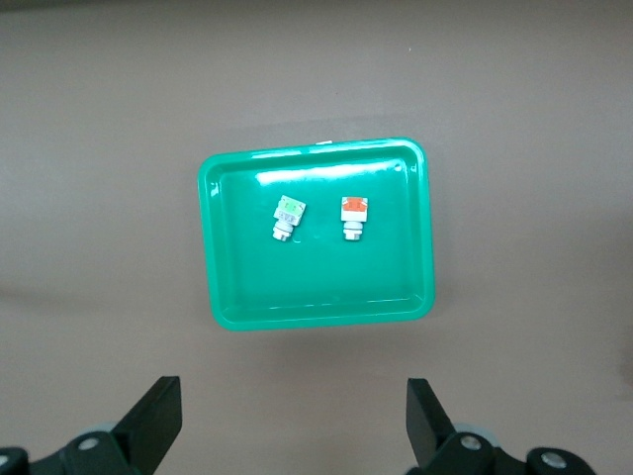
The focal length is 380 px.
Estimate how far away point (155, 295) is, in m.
0.61
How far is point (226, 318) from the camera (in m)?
0.58
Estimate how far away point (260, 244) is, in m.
0.59
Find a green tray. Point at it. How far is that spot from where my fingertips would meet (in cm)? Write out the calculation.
Where the fingertips would meet: at (295, 386), depth ≈ 16.4 cm
Green tray: at (316, 297), depth ≈ 59.2 cm
Forward = object depth - fingertip depth = 59.2 - 16.4 = 42.8 cm
Right of the fingertips ≈ 0.6 cm
Down from the fingertips ≈ 2.3 cm
Straight-line distance = sqrt(forward^2 + right^2 + down^2) = sqrt(42.8^2 + 0.6^2 + 2.3^2) = 42.9 cm
